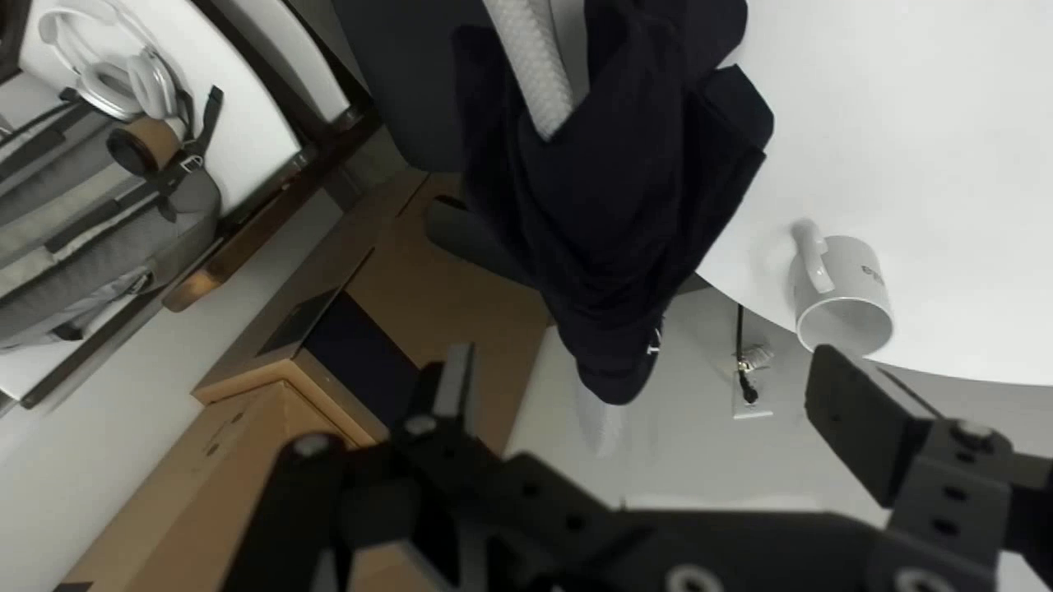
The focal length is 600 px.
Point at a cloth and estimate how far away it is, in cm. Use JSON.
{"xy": [617, 189], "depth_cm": 26.8}
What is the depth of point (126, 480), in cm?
107.9
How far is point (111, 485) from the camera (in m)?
1.06
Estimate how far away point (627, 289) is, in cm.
29.3
